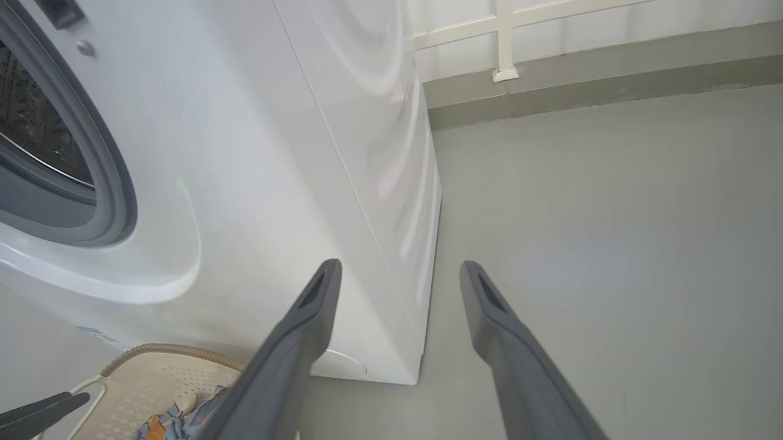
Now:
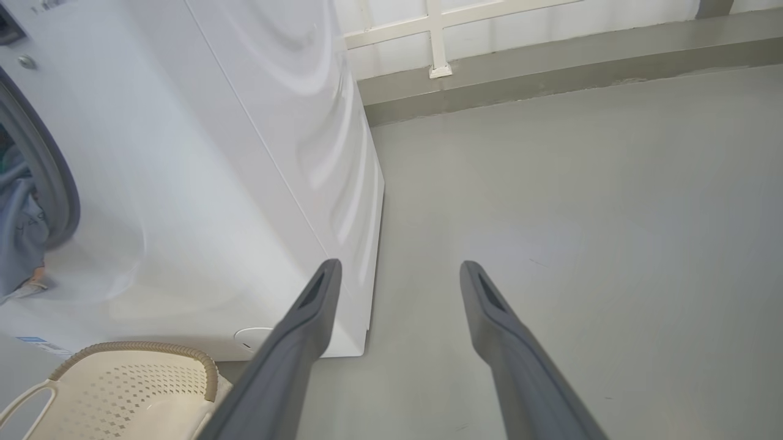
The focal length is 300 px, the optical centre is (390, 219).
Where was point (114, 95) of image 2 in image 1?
[177, 81]
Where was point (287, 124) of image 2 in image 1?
[359, 125]
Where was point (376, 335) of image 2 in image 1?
[432, 363]
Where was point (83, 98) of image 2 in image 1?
[143, 85]
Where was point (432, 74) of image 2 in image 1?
[496, 77]
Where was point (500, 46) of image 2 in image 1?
[572, 47]
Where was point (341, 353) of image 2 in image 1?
[395, 380]
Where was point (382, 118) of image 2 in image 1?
[441, 122]
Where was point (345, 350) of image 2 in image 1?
[399, 378]
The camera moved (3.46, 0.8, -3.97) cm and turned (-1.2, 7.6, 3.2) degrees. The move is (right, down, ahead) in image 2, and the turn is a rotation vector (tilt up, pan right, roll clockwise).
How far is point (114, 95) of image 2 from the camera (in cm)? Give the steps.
In image 1: (177, 81)
Lens distortion: too large to triangulate
Depth ≈ 16.3 cm
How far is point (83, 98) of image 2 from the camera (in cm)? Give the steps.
In image 1: (143, 85)
Lens distortion: too large to triangulate
Depth ≈ 16.5 cm
